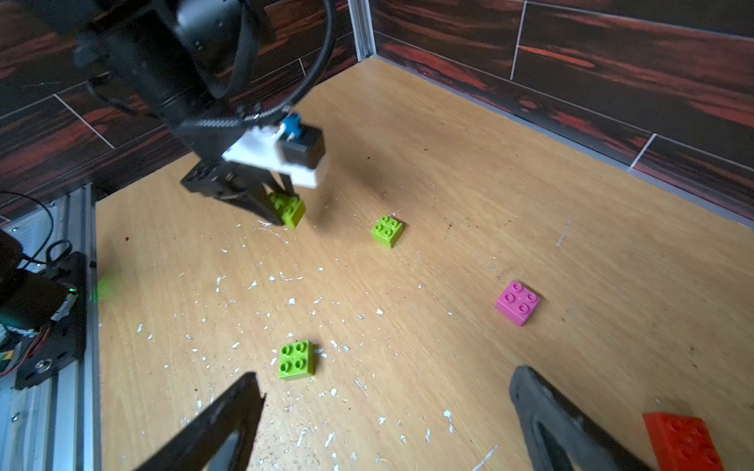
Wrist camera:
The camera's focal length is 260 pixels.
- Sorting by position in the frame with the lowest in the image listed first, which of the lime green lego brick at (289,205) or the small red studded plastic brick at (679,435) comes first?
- The small red studded plastic brick
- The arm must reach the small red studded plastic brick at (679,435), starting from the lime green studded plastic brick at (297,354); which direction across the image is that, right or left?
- Right
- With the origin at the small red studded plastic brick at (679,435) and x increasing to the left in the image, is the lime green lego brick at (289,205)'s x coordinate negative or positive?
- Positive
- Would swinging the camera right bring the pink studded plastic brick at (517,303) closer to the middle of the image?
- Yes
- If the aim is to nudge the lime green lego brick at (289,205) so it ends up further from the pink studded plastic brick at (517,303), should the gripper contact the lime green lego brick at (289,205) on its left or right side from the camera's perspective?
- Right
